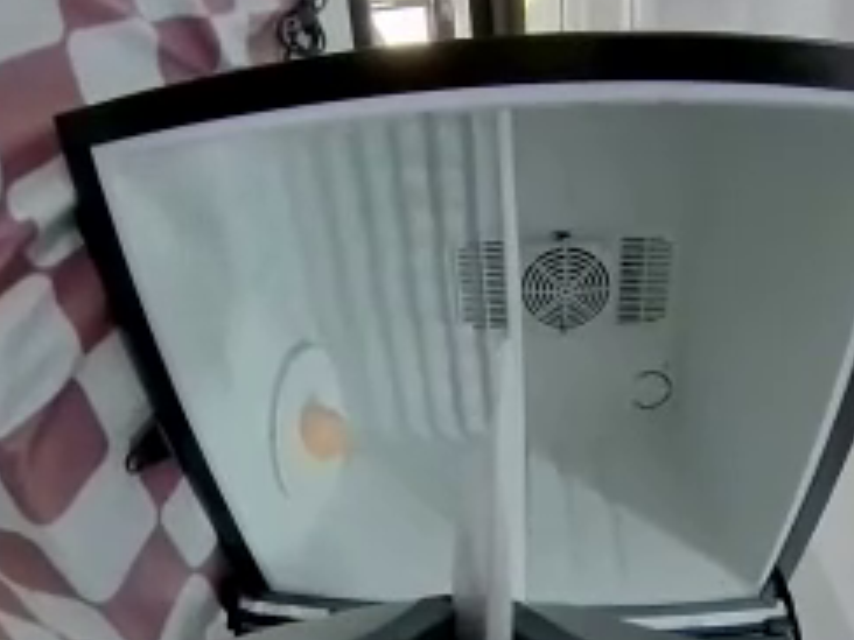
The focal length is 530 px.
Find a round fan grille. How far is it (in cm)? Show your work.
Position in the image: (568, 285)
Endpoints: (535, 318), (597, 256)
Span in the image = √((597 - 535)² + (318 - 256)²) = 88 px
Physical span ≈ 7.8 cm
Distance from the camera = focal length · physical span / span in the image = 530 · 7.8 / 88 = 47.0 cm
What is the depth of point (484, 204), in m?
0.443
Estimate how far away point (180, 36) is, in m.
0.354
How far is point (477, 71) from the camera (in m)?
0.206
